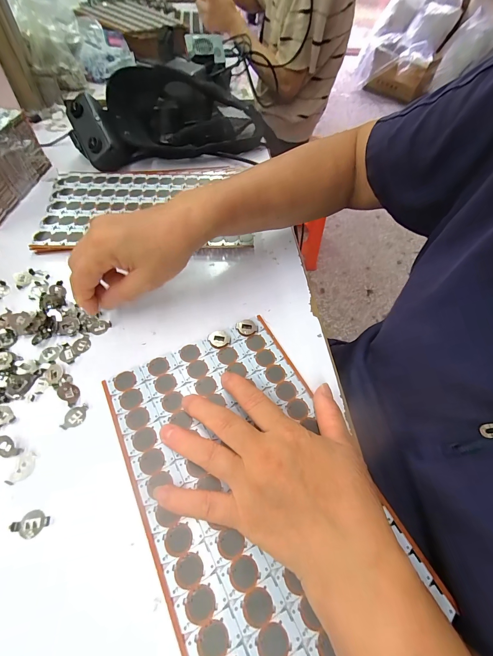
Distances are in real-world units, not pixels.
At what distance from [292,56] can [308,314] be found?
0.833 m

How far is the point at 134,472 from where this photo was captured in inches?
8.53

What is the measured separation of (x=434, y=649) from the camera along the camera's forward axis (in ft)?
0.439

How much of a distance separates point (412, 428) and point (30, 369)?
0.319 meters

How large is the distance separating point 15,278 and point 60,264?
1.78 inches

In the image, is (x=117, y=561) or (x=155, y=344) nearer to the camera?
(x=117, y=561)

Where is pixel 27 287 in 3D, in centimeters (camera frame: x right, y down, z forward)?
(-23.2, -4.3, 30.7)

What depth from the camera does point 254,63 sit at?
764 mm

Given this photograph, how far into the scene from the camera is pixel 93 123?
40.3cm

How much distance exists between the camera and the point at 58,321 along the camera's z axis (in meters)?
0.285

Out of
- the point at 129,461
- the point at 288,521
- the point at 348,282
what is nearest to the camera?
the point at 288,521

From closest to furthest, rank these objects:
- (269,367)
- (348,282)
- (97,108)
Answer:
1. (269,367)
2. (97,108)
3. (348,282)

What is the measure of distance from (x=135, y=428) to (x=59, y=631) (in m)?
0.120

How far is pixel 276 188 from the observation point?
28.1 centimetres

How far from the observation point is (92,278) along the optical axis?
24.0cm

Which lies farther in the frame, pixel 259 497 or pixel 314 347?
pixel 314 347

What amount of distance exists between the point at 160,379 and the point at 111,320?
0.282 feet

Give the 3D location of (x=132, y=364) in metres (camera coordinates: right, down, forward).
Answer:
(-0.104, 0.033, 0.266)

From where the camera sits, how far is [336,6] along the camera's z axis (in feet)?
2.357

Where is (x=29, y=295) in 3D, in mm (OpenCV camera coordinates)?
(-226, -34, 302)

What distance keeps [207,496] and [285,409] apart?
0.299 feet

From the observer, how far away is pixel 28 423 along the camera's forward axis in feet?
0.765

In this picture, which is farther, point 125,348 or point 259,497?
point 125,348
